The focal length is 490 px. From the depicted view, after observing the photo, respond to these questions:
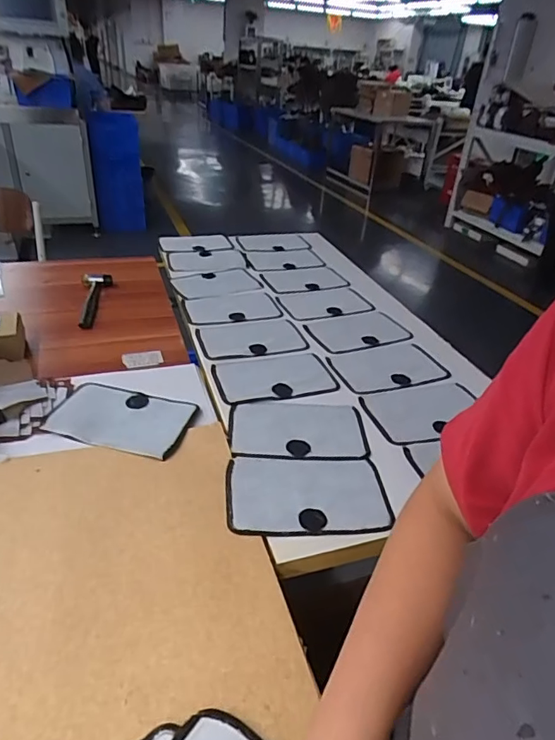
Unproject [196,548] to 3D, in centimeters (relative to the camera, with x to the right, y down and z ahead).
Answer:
(-9.9, 21.8, 60.0)

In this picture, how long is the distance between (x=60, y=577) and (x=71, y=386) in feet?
1.206

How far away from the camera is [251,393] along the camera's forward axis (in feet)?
2.819

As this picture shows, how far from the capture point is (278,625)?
0.520 m

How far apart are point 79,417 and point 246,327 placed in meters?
0.405

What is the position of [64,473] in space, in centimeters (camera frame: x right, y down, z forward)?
(-29.5, 14.3, 67.7)

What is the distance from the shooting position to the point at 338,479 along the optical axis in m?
0.706

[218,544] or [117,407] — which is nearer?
[218,544]

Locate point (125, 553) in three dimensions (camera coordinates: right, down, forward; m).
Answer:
(-0.184, 0.221, 0.593)

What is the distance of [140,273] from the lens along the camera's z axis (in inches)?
48.73

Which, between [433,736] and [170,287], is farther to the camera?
[170,287]

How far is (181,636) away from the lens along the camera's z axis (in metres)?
0.513

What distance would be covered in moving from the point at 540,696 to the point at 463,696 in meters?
0.042

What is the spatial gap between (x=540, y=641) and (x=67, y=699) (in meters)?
0.454

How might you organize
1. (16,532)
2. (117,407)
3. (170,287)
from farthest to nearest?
1. (170,287)
2. (117,407)
3. (16,532)

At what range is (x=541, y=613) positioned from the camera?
0.612 feet

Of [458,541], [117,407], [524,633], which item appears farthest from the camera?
[117,407]

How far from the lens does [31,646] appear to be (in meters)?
0.497

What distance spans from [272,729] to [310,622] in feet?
0.705

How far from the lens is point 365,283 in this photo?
1.313 metres

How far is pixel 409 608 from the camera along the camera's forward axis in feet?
1.117

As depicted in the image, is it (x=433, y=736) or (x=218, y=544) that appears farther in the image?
(x=218, y=544)

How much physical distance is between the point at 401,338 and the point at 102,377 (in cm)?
60.8
